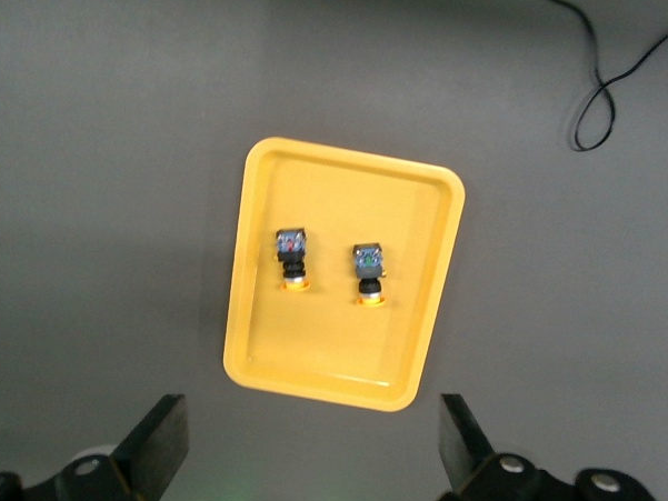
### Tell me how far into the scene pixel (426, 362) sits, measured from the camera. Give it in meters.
Approximately 0.594 metres

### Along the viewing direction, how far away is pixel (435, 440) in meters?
Approximately 0.623 metres

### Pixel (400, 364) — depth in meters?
Approximately 0.594 metres

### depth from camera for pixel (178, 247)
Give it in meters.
Approximately 0.572 metres

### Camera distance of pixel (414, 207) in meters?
Approximately 0.542 metres

